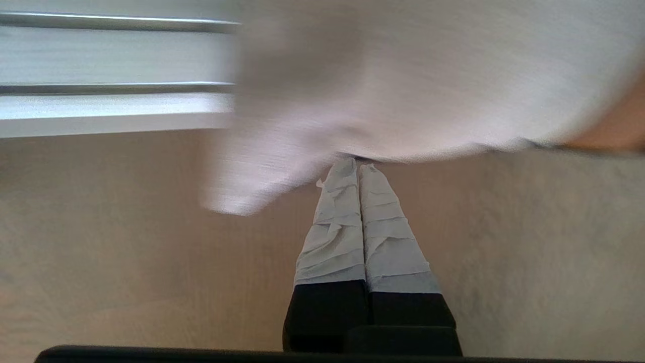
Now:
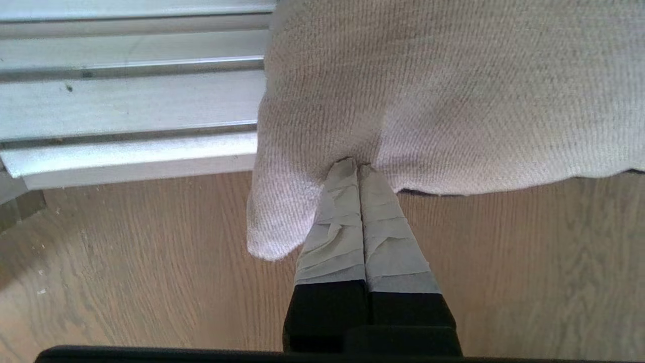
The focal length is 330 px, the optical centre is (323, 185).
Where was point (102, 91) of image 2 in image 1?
[35, 40]
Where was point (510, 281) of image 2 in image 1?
[426, 234]
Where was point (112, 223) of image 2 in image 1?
[48, 178]
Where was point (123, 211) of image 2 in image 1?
[60, 166]
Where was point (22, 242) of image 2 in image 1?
out of view
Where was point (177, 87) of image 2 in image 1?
[119, 44]
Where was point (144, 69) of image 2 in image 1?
[83, 22]
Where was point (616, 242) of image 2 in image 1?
[509, 202]
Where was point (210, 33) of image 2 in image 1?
out of view
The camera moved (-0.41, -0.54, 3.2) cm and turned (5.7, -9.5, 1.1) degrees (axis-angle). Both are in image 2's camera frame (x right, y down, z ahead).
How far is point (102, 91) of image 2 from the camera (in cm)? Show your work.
In image 1: (35, 40)
Lens distortion: small
With the camera's turn undone = (35, 40) rotated by (-5.7, 9.5, -1.1) degrees = (125, 96)
Shift in x = 125 - 102 = 23 px
Pixels from centre = 125 - 323 = -198 px
Depth = (focal length * move right - pixels from centre * move ahead) / shift = (330 * (-0.41) - (-198) * 3.2) / 23 = (-135.3 - (-633.6)) / 23 = 498.3 / 23 = 21.7 cm
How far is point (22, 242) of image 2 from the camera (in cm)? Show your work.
In image 1: out of view, so can't triangulate
Depth by eye ~ 28.5 cm
